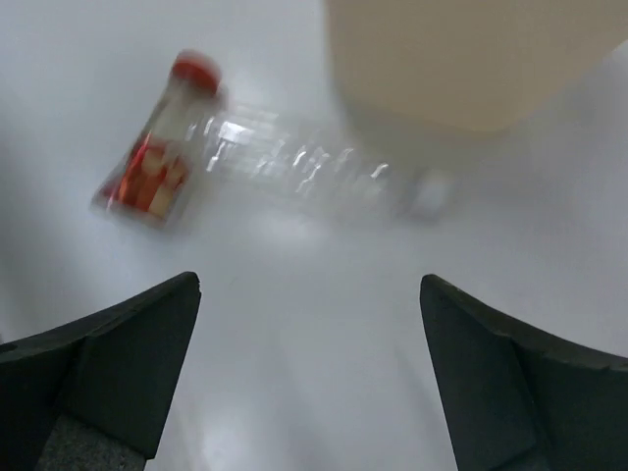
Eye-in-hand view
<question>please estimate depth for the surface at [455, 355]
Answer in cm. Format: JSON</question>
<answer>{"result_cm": 10.9}</answer>
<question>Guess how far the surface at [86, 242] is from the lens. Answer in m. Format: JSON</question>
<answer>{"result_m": 0.324}</answer>
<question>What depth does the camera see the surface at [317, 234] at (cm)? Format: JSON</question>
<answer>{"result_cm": 32.0}</answer>
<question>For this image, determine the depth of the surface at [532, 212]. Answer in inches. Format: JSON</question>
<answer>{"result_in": 12.5}</answer>
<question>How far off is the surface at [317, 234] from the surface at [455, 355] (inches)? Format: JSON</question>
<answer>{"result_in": 8.6}</answer>
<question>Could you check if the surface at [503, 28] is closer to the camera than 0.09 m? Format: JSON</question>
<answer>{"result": false}</answer>
